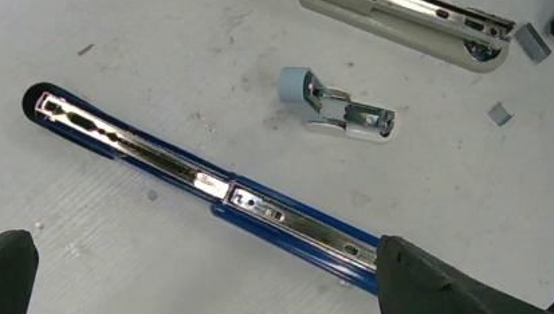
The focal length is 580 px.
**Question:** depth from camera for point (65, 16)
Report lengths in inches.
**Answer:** 15.4 inches

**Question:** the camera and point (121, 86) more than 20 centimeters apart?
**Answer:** Yes

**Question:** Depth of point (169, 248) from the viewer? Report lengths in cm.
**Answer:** 38.6 centimeters

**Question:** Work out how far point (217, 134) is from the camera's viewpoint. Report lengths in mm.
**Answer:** 400 millimeters

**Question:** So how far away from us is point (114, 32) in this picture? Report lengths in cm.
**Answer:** 39.7 centimeters

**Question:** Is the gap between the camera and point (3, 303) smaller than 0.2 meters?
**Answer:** Yes

